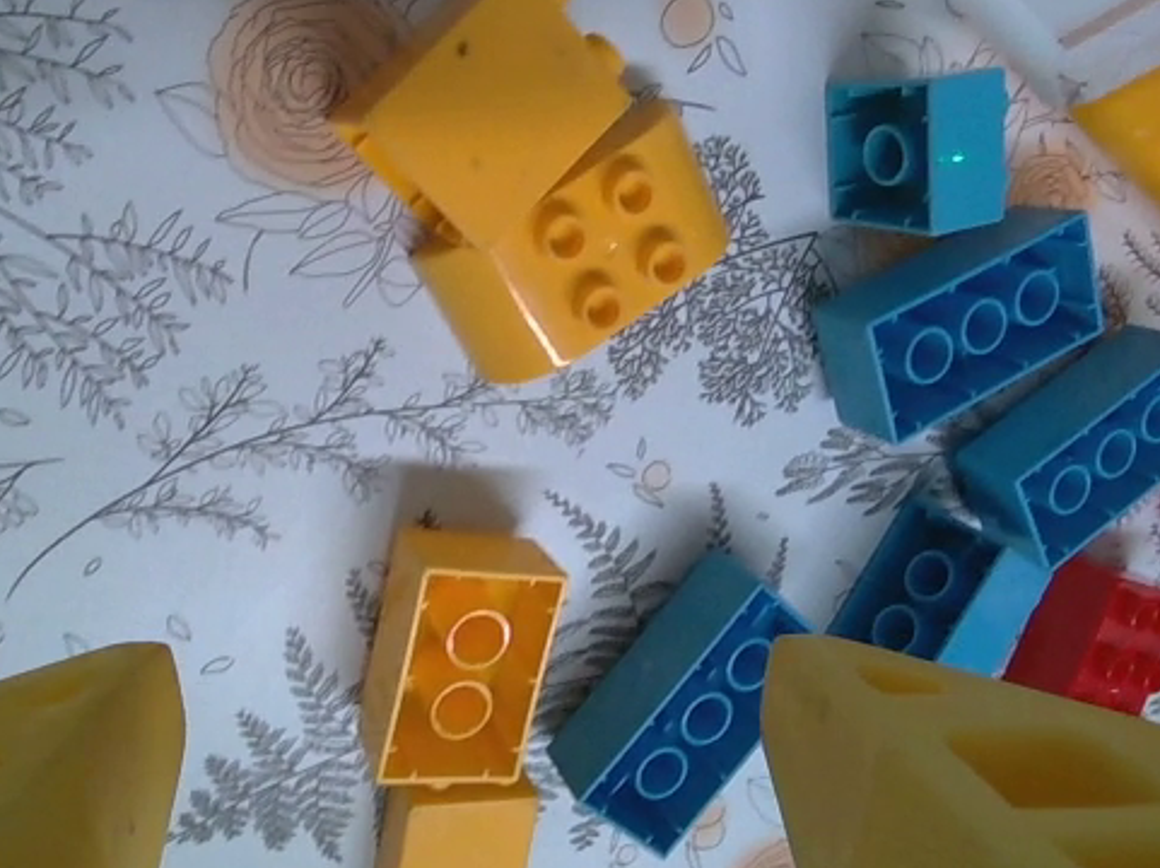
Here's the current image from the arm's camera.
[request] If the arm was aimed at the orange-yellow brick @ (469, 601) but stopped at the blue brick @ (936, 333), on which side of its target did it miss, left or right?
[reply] Right.
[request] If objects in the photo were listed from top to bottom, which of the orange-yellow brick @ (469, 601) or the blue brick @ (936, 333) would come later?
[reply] The orange-yellow brick.
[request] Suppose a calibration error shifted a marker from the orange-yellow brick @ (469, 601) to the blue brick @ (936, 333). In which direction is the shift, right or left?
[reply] Right.
